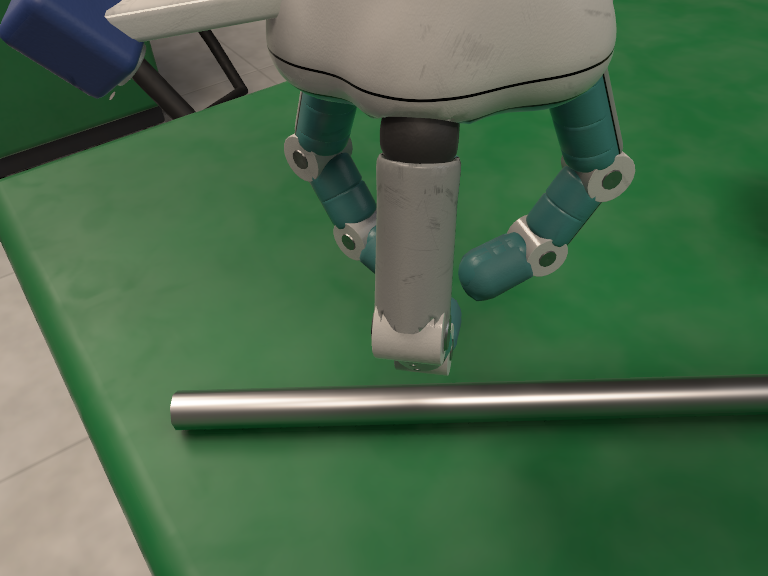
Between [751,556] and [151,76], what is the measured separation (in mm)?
1172

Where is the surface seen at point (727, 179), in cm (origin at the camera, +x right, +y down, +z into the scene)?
(19.4, -6.1, 40.2)

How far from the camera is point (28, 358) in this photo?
1509mm

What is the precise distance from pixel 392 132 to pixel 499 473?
0.158 m

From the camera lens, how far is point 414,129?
0.158 meters

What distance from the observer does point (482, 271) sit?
0.798 feet

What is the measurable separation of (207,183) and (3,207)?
12.1cm

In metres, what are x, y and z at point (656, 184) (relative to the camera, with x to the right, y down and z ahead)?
(0.154, -0.059, 0.402)

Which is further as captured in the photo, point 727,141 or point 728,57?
point 728,57

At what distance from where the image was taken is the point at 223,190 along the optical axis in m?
0.421

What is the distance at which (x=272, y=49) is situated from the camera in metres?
0.173

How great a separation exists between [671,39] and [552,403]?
38.3cm

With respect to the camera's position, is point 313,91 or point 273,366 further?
point 273,366

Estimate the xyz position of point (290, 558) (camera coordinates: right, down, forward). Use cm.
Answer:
(-3.3, 9.5, 24.9)

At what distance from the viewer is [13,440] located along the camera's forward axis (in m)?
1.351

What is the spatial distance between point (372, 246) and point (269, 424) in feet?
0.286

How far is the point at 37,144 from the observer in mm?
2030

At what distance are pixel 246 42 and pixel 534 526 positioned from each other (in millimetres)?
2665

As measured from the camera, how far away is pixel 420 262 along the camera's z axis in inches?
6.63

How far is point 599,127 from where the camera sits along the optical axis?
0.704 ft

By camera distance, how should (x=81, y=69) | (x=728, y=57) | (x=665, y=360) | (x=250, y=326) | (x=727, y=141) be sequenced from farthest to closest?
(x=728, y=57)
(x=727, y=141)
(x=250, y=326)
(x=665, y=360)
(x=81, y=69)

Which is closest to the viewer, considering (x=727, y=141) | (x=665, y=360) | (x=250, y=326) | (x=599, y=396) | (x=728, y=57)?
(x=599, y=396)

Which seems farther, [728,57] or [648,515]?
[728,57]
